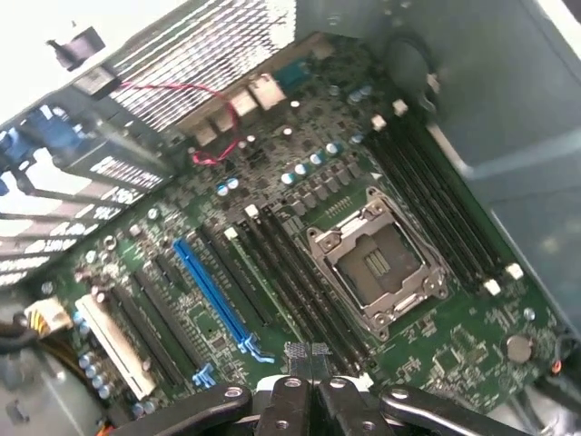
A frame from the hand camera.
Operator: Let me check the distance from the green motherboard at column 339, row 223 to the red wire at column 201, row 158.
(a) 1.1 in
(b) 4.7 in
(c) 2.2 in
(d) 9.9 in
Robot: b
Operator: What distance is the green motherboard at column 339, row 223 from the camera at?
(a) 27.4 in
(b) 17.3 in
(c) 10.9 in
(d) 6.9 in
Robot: c
